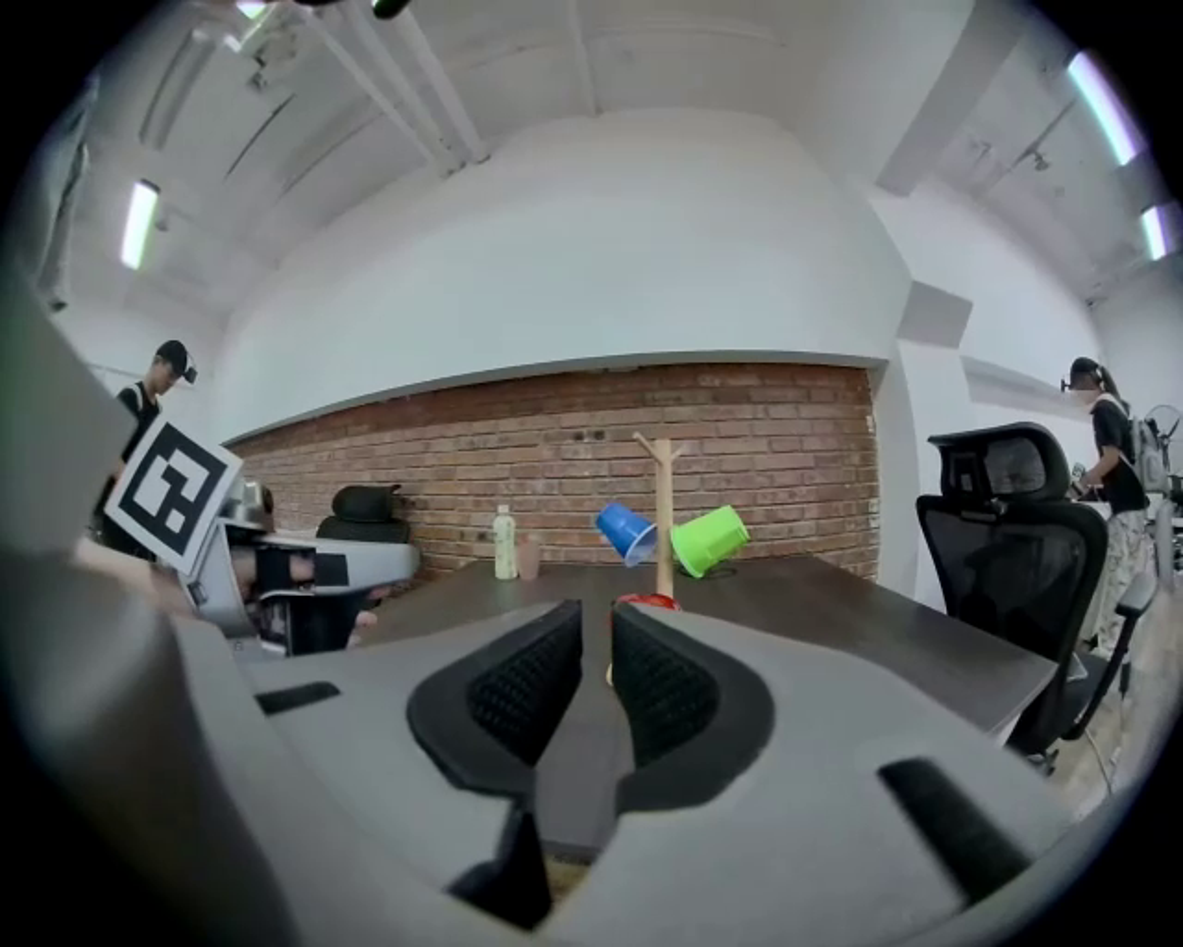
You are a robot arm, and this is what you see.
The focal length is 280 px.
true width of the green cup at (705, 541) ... 2.4 inches.
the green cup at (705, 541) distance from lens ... 12.0 inches.
